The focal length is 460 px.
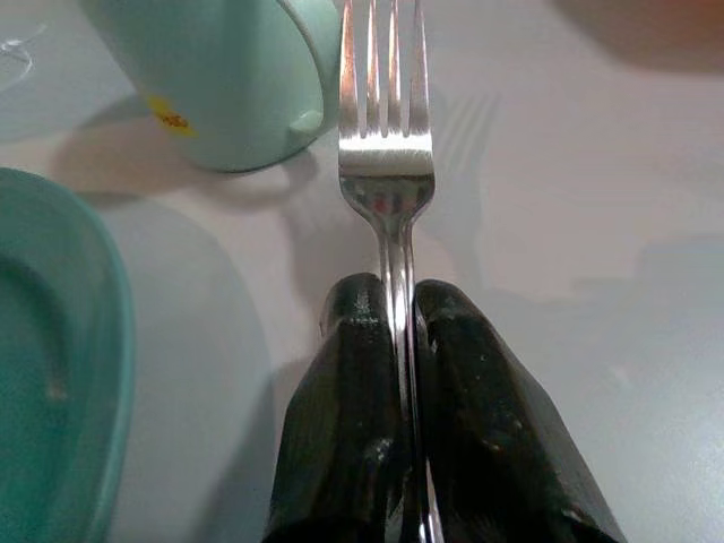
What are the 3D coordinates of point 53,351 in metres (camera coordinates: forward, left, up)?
(0.120, 0.082, -0.022)

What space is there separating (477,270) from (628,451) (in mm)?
55

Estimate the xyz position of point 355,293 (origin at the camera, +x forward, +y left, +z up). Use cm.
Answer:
(8.5, 0.1, -0.5)

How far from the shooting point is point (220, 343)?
0.429ft

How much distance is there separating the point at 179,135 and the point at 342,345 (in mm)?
125

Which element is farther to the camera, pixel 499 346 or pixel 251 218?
pixel 251 218

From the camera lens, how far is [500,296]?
123 mm

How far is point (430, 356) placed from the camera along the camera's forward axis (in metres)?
0.074

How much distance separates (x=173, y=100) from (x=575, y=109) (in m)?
0.136

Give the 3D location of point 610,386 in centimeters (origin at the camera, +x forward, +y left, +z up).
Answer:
(10.6, -5.7, -2.8)

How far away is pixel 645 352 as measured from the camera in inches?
4.30

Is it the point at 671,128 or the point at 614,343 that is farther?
the point at 671,128

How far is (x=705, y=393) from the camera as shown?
0.102m

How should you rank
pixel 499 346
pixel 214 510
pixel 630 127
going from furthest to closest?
pixel 630 127
pixel 214 510
pixel 499 346

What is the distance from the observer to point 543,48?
7.23 inches

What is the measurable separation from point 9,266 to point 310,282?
0.088 meters

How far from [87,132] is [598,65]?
0.730ft

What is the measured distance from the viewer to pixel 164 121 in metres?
0.157

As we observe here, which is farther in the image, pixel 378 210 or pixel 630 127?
pixel 630 127

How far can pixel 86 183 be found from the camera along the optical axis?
0.628 feet

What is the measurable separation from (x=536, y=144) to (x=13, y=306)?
0.170 metres

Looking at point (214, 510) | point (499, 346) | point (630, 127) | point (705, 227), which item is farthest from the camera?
point (630, 127)

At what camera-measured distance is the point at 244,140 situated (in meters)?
0.159
